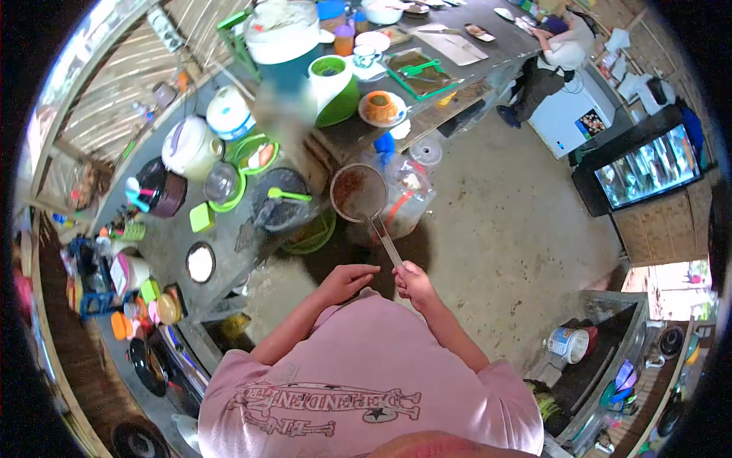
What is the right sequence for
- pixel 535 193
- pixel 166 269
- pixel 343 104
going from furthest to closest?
pixel 535 193
pixel 166 269
pixel 343 104

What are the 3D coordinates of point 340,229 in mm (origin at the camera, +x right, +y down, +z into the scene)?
(-195, -54, 1555)

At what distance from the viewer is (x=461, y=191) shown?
169.2 cm

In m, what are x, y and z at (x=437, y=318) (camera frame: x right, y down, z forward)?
(0.157, 0.186, 0.503)

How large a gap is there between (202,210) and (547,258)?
257.7cm

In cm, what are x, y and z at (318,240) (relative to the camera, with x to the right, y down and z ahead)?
(-29.1, 1.1, 131.8)

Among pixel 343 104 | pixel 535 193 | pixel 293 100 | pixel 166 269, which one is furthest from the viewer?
pixel 535 193

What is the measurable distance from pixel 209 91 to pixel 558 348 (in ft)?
10.059

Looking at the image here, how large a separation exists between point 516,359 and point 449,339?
1.746 metres

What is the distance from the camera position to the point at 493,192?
1.725 meters

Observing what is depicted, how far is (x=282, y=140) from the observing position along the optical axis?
940 millimetres

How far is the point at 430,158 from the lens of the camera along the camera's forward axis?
1.427 meters

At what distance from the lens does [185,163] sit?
73.2cm

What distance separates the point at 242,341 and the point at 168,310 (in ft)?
2.426

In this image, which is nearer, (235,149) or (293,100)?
(293,100)

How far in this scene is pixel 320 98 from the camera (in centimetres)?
63.3

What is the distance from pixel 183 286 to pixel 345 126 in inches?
40.49

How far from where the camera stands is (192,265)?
33.66 inches

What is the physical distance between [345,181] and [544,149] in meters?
2.389

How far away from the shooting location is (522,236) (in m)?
1.722

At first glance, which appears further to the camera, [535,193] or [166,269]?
[535,193]

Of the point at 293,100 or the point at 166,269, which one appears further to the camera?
the point at 166,269

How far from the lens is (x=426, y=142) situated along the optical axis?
1495 mm
